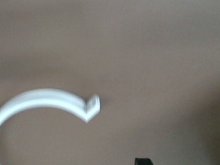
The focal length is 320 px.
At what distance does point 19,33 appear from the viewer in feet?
1.23

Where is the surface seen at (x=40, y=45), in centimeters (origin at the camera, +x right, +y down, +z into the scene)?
(-8.6, -4.6, 38.5)

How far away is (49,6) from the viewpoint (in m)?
0.37

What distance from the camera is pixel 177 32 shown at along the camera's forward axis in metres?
0.41

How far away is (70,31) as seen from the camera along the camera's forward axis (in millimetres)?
385

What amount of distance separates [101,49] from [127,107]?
3.63 inches

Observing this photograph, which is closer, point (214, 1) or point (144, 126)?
point (214, 1)

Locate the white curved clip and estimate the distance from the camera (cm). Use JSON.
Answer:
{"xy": [6, 114], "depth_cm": 39.6}

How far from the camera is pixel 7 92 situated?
1.317 feet

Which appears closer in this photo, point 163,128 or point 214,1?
point 214,1

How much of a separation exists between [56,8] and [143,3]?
0.11 metres

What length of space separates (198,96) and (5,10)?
0.28 meters

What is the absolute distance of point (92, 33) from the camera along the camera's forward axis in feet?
1.29

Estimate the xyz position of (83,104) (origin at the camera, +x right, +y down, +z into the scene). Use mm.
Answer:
(-35, 28, 421)

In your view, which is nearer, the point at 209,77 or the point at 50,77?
the point at 50,77

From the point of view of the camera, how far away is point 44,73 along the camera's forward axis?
401 mm

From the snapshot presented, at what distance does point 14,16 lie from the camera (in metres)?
0.36

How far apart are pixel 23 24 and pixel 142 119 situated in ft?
0.69
